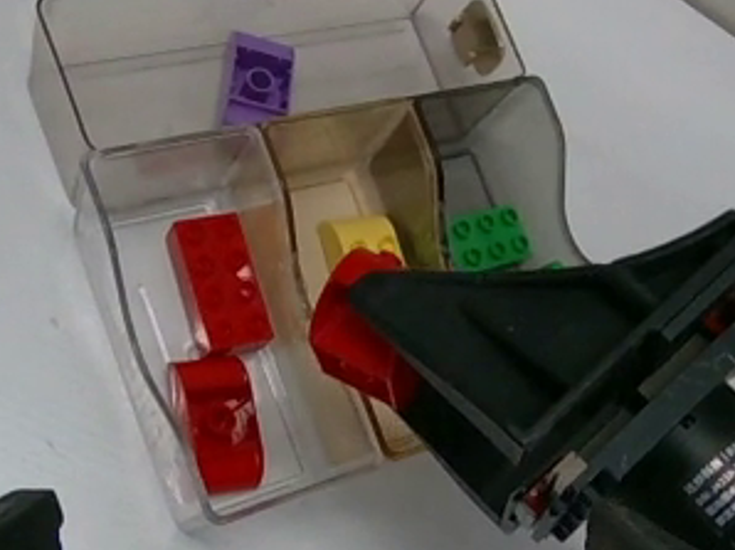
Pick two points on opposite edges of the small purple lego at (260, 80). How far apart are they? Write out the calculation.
Real size ≈ 3.2 cm
Edge pixels: (226, 78), (290, 83)
Size in the image = sqrt((290 - 226)^2 + (83 - 78)^2) = 64 px
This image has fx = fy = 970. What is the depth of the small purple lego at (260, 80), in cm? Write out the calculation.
Depth = focal length * real size / size in the image = 970 * 3.2 / 64 = 48.5 cm
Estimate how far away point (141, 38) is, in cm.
45.8
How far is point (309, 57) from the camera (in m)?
0.515
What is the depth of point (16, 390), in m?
0.417
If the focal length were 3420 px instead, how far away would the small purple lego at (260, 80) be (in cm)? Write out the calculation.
Depth = focal length * real size / size in the image = 3420 * 3.2 / 64 = 171.0 cm
